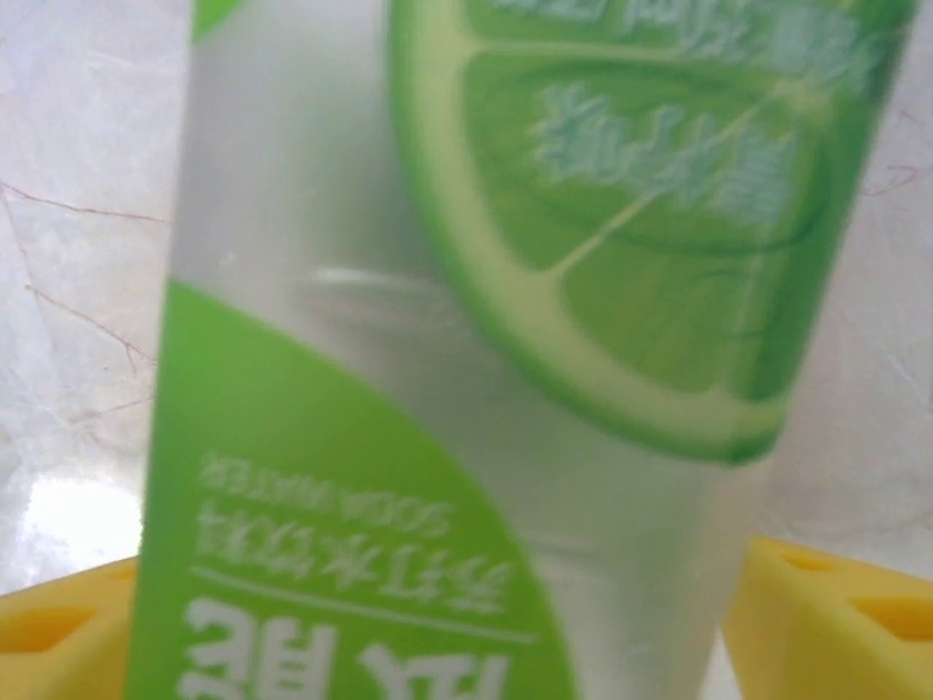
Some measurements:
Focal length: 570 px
estimated depth of the lime-label bottle at x=481, y=365:
0.052 m.
the lime-label bottle at x=481, y=365 vertical displacement from end effector boresight, wrist camera:
Up by 0.048 m.
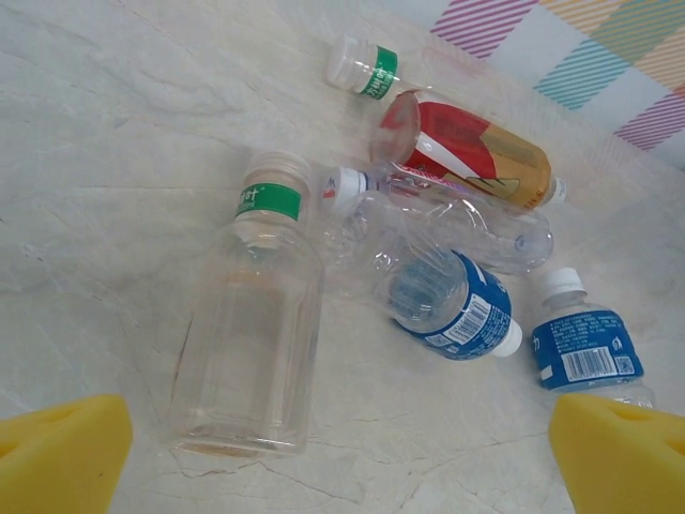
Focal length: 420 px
estimated depth of the green-banded bottle at x=252, y=332:
0.181 m.
